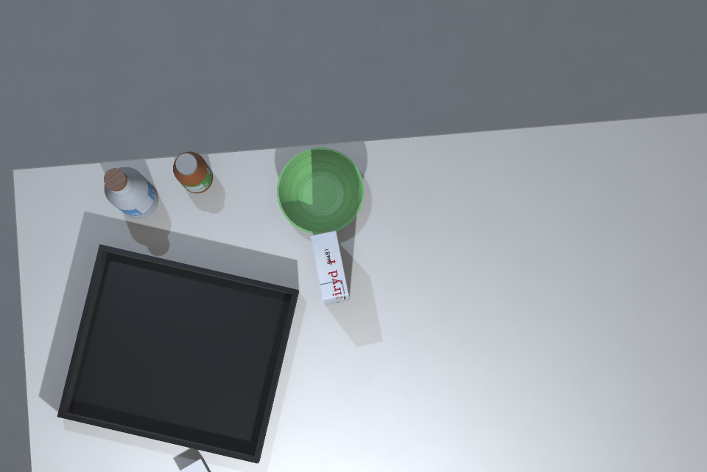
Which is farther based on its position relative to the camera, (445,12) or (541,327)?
(445,12)

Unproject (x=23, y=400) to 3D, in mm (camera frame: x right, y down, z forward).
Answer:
(-690, 343, 3159)

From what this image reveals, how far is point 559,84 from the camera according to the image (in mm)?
3220

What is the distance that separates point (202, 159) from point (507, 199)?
1.537 feet

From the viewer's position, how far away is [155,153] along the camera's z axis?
3208 millimetres

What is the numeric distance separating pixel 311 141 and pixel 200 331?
39.79 inches

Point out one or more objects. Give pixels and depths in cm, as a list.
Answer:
- box [330, 268]: 211.7 cm

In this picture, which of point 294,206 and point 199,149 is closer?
point 294,206

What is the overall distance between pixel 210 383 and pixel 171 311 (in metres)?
0.12

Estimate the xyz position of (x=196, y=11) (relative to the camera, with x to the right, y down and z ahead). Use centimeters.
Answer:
(-33.7, -48.1, 323.7)

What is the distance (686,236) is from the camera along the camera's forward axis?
7.497 feet

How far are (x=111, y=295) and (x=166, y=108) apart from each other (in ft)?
3.31

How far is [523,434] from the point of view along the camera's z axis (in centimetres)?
225.8

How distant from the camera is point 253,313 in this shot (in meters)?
2.27

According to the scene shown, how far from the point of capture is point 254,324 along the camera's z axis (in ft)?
7.45

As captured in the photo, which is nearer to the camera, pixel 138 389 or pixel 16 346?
pixel 138 389

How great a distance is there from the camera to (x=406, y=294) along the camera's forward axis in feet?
7.47

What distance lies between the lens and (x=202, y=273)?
225.7cm
